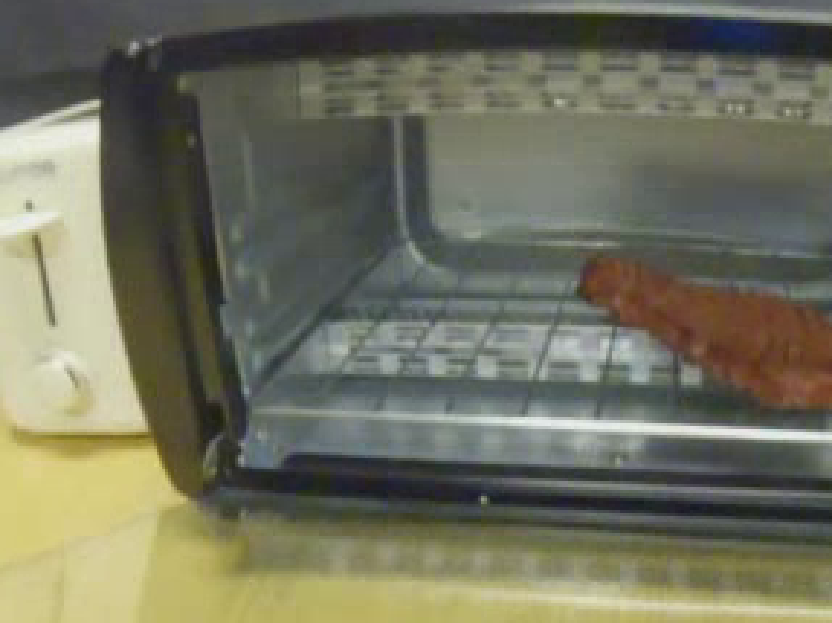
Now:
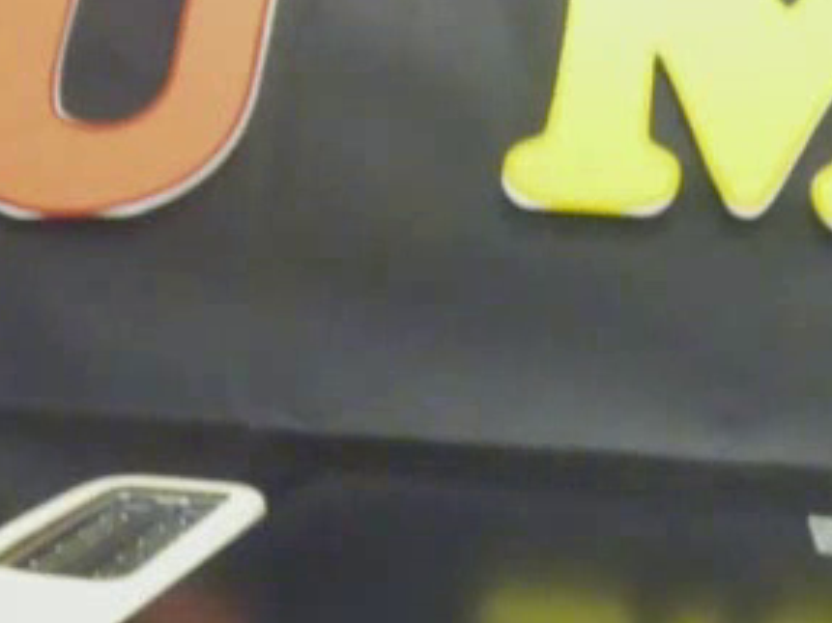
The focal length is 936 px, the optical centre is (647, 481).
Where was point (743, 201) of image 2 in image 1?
out of view
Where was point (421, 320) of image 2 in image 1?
out of view
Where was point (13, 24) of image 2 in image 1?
out of view
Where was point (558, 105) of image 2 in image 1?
out of view
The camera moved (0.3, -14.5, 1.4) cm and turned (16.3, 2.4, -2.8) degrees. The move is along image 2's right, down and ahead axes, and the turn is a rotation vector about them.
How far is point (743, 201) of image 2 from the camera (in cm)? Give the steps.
Same point in image 1: out of view, so can't triangulate
Estimated depth ≈ 59.3 cm
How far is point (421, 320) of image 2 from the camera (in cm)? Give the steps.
Same point in image 1: out of view, so can't triangulate
Estimated depth ≈ 59.1 cm
